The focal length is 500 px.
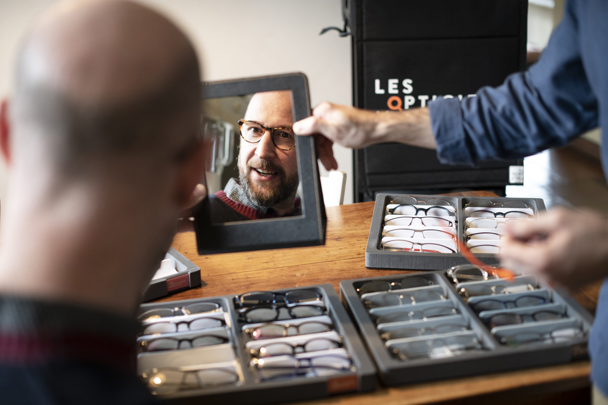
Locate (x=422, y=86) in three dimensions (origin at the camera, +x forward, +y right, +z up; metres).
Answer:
(2.65, 0.63, 0.61)

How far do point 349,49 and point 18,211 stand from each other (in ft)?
11.2

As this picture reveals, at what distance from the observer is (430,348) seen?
1.04 metres

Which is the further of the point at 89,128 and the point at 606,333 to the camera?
the point at 606,333

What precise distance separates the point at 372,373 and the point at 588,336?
472 mm

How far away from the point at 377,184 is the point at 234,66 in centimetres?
154

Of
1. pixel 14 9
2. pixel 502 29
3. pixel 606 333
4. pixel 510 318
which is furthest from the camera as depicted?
pixel 14 9

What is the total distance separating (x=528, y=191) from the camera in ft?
14.1

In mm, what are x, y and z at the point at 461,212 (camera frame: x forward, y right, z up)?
(1659, 521, -34)

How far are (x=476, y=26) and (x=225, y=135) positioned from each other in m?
1.85

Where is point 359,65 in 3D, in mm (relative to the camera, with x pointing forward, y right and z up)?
(2637, 291, 720)

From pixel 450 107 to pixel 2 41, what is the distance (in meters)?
3.21

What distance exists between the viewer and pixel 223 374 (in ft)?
3.16

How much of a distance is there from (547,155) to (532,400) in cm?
484

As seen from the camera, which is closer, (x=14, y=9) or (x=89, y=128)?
(x=89, y=128)

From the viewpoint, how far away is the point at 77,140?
1.94 feet

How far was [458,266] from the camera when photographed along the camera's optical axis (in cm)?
131

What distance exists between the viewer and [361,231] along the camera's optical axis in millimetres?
1727

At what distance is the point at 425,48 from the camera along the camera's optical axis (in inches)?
103

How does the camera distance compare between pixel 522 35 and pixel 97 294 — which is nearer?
pixel 97 294

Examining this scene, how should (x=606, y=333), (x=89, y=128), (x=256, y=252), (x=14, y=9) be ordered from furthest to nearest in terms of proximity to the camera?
(x=14, y=9) → (x=256, y=252) → (x=606, y=333) → (x=89, y=128)

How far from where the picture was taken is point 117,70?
1.95 ft

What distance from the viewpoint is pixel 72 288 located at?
58 centimetres
